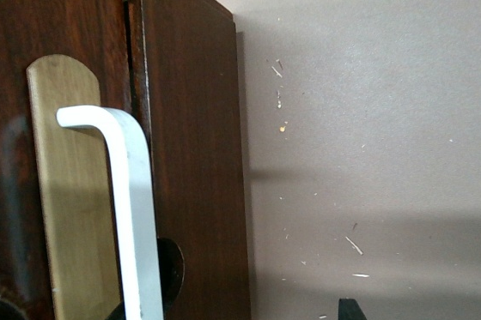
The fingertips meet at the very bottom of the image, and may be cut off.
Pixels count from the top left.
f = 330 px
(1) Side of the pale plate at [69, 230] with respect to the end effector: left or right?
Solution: Left.
